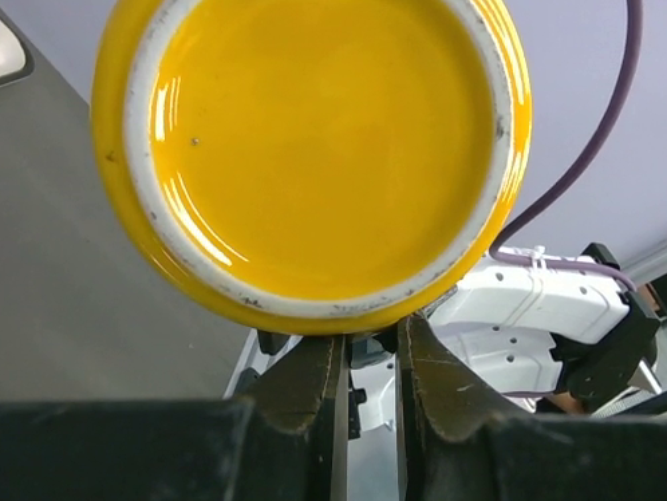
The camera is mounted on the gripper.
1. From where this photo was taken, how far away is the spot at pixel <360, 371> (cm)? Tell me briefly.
The camera is separated from the spot at pixel <360, 371> by 47.7 centimeters.
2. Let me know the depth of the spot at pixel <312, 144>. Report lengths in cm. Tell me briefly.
The spot at pixel <312, 144> has a depth from the camera of 9.3 centimeters.
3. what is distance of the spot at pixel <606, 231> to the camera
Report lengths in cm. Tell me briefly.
Relative to the camera, the spot at pixel <606, 231> sits at a depth of 76.3 centimeters.
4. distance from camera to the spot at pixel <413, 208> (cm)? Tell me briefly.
The spot at pixel <413, 208> sits 9.9 centimeters from the camera.
